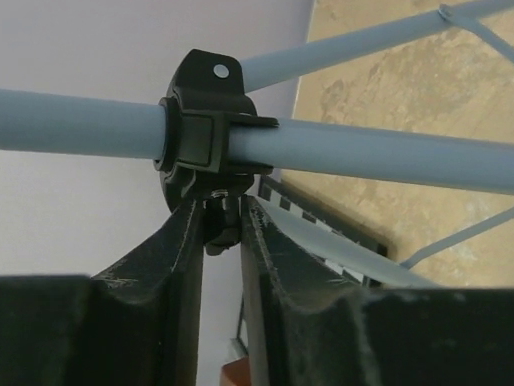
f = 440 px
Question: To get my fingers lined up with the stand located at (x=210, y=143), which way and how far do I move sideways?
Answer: 0.3 cm left.

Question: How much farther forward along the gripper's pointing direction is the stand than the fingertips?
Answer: 0.7 cm.

